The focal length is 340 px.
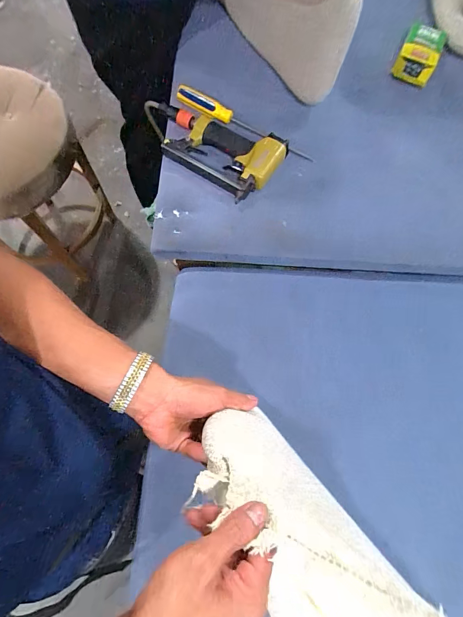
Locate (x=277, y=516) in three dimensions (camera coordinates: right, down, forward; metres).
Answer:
(0.036, 0.166, 0.270)

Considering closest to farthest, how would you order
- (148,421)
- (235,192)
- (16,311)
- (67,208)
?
(16,311), (148,421), (235,192), (67,208)

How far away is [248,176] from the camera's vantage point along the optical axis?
572 mm

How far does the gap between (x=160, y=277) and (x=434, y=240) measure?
3.409ft

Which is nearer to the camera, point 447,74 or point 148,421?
point 148,421

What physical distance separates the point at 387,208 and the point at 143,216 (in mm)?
1139

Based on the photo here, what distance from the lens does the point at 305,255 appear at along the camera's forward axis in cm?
57.6

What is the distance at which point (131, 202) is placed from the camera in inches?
62.18

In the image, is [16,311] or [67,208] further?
[67,208]

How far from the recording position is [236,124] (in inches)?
25.58

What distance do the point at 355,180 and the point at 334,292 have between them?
207 millimetres

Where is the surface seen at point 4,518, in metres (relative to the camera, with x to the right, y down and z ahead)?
(-0.167, 0.155, 0.249)

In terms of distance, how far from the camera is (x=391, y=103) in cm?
65.5

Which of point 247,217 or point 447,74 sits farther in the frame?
point 447,74

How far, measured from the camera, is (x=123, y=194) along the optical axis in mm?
1591

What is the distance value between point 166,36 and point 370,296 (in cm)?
70.8

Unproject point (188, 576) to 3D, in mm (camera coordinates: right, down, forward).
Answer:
(-29, 178, 225)

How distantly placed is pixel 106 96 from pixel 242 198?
1.67 meters

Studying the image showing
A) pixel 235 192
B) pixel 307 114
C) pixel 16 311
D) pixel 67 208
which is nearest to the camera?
pixel 16 311

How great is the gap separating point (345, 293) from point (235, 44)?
61.0 centimetres

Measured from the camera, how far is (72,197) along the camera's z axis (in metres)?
1.50

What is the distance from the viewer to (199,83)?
2.623 ft

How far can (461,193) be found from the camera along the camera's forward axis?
605 millimetres
